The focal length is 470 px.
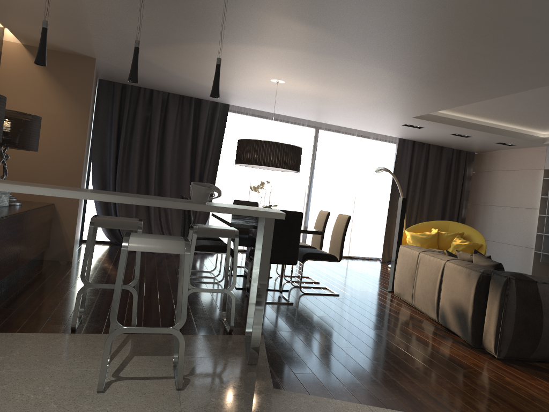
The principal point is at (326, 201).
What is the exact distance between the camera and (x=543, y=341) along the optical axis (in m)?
3.78

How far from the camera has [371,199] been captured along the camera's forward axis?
964cm

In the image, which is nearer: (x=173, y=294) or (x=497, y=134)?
(x=173, y=294)

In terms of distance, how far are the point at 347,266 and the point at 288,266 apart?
1.26 metres

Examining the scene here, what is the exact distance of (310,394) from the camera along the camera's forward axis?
2.70 meters

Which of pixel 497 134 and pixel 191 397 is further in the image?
pixel 497 134

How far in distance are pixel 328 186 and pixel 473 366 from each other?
597 cm

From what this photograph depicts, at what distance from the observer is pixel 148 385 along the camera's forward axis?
8.39 feet

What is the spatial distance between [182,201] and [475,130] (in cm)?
578

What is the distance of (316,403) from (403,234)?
5.98 metres

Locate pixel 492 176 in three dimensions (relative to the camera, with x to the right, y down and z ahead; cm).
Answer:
(334, -50, 945)

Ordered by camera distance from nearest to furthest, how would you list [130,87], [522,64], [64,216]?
1. [522,64]
2. [64,216]
3. [130,87]

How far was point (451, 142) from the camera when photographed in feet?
30.0

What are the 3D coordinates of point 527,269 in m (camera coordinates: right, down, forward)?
(3.55, 1.20, 8.31)

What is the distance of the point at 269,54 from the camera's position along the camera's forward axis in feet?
15.5

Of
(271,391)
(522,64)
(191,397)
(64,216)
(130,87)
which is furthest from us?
(130,87)

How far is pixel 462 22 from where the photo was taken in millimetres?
3386

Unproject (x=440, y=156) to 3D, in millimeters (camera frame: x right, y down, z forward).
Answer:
(2409, -937, 9959)

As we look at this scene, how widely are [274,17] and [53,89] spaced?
11.2 ft

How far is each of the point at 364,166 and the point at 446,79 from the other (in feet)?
15.7

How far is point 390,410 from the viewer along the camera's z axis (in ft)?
8.60

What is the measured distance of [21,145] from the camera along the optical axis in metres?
4.67

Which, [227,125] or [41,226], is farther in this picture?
[227,125]
